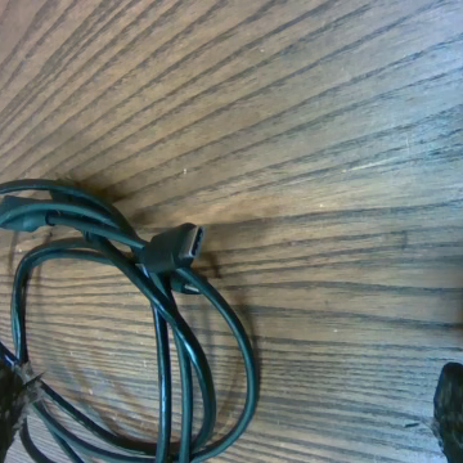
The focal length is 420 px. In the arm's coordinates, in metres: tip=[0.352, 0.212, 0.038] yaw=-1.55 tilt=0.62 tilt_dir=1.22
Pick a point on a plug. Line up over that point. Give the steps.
Plug: at (170, 251)
Going straight down, the gripper lands at: (316, 313)
Offset right in the image ≈ -0.041 m
Offset up in the image ≈ 0.019 m
Image right, in the arm's axes = (cos(yaw), sin(yaw)) = (cos(-1.55), sin(-1.55)) = (0.021, -1.000)
Image up, in the arm's axes = (-sin(yaw), cos(yaw)) = (1.000, 0.021)
Move = offset right × image right + offset up × image up = -0.041 × (0.021, -1.000) + 0.019 × (1.000, 0.021) = (0.018, 0.041) m
Target = tip + move = (0.352, 0.212) + (0.018, 0.041) = (0.370, 0.253) m
Distance to move = √(0.018² + 0.041²) = 0.045 m
Lined up to begin with (within 0.02 m)? 0.045 ≥ 0.02, so no
